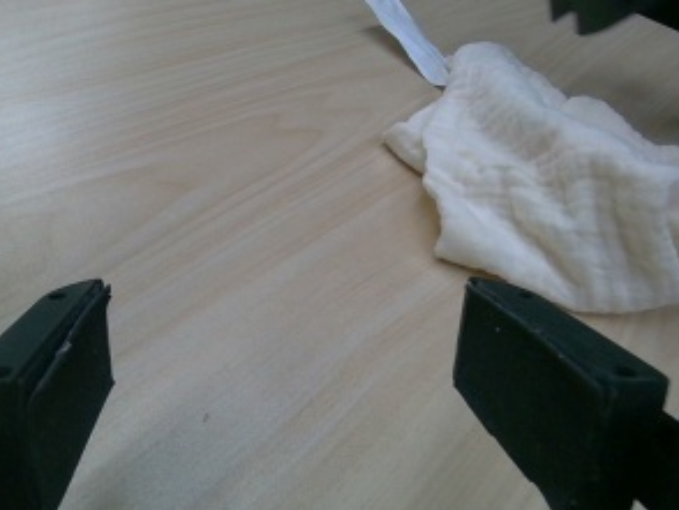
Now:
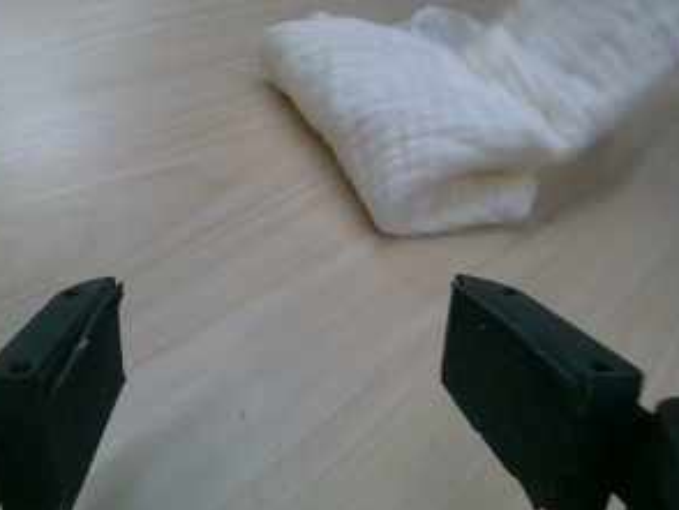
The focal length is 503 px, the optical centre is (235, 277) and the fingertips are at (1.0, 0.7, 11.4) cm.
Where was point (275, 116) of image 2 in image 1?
[238, 114]
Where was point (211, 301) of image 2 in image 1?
[174, 302]
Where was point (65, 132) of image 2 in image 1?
[20, 137]
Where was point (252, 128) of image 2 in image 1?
[213, 127]
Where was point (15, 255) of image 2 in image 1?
out of view
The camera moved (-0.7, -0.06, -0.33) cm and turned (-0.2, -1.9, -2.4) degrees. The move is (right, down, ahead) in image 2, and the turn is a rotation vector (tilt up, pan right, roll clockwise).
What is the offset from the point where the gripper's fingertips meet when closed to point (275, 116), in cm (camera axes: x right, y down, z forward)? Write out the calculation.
Same point in image 1: (238, 114)
Lens distortion: small, but the parallax is too slight for a reliable depth
Estimated depth ≈ 24.3 cm
Right of the camera = (x - centre x) × depth / focal length = (275 - 235) × 24.3 / 503 = 1.9 cm
Down from the camera = (y - centre y) × depth / focal length = (116 - 277) × 24.3 / 503 = -7.8 cm
From the fingertips = (right, down, depth) - fingertips = (1.9, -7.8, 24.3) - (1.0, 0.7, 11.4) = (0.9, -8.5, 12.9) cm
Between the fingers? no
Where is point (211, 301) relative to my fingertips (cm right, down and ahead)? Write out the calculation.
Same point in image 1: (174, 302)
Lens distortion: small
Corrected for the turn = (174, 302) rotated by (0.2, 1.9, 2.4) degrees = (190, 298)
Shift in x = 190 - 211 = -21 px
Pixels from centre = 190 - 235 = -45 px
Depth = (focal length × move right - pixels from centre × move ahead) / shift = (503 × (-0.7) - (-45) × (-0.33)) / (-21) = (-352.1 - 14.85) / (-21) = -366.95 / (-21) = 17.5 cm
Right of the camera = (x - centre x) × depth / focal length = (211 - 235) × 17.5 / 503 = -0.8 cm
Down from the camera = (y - centre y) × depth / focal length = (301 - 277) × 17.5 / 503 = 0.8 cm
From the fingertips = (right, down, depth) - fingertips = (-0.8, 0.8, 17.5) - (1.0, 0.7, 11.4) = (-1.8, 0.1, 6.1) cm
Between the fingers? no
